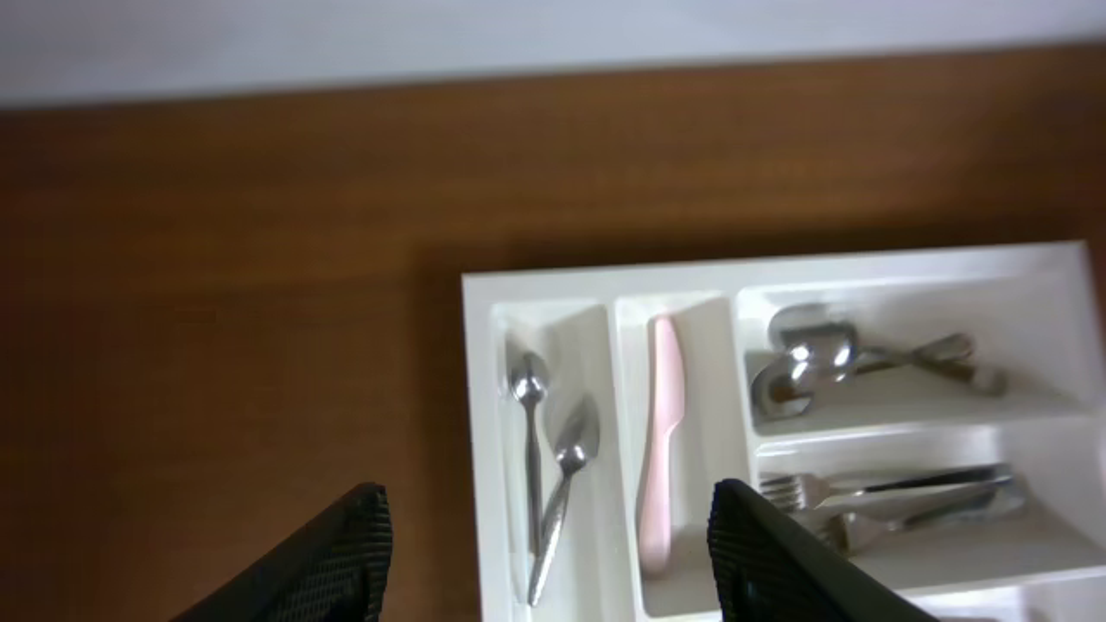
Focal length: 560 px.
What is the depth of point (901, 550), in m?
0.39
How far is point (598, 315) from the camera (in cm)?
37.5
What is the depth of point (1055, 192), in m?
0.47
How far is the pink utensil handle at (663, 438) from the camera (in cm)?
38.7
